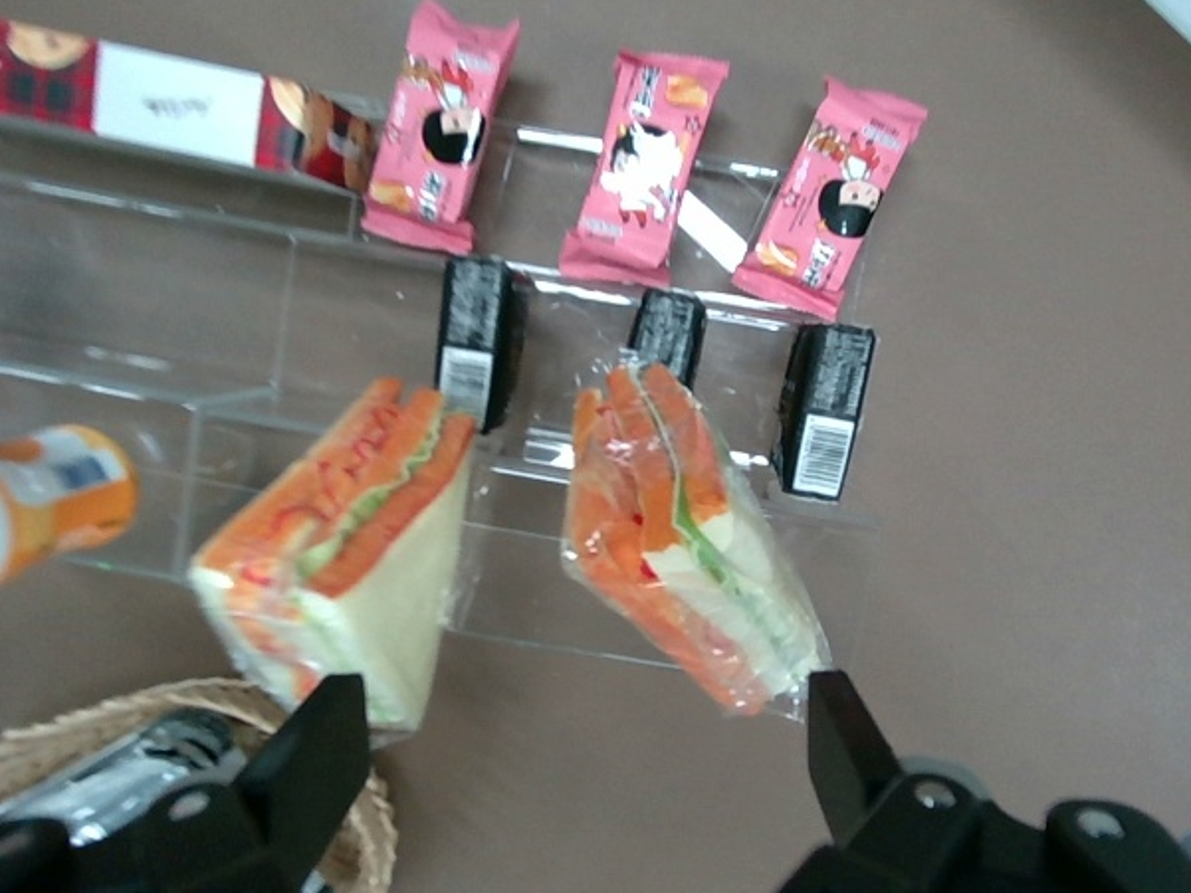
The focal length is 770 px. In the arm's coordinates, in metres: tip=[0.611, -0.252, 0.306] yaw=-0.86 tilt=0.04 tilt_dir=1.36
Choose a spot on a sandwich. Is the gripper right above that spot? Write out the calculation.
Sandwich: at (327, 577)
Where the gripper would land: (616, 581)
Error right in the picture ≈ -0.081 m
Error up in the picture ≈ 0.004 m
Picture right, in the arm's axes = (cos(yaw), sin(yaw)) = (cos(-0.86), sin(-0.86)) = (0.652, -0.758)
Picture up, in the arm's axes = (-sin(yaw), cos(yaw)) = (0.758, 0.652)
Move = error right × picture right + error up × picture up = -0.081 × (0.652, -0.758) + 0.004 × (0.758, 0.652) = (-0.050, 0.064) m
New position = tip + move = (0.611, -0.252) + (-0.050, 0.064) = (0.561, -0.188) m
Length of the move = √((-0.050)² + 0.064²) = 0.081 m
Lined up (within 0.02 m)? 0.081 ≥ 0.02, so no
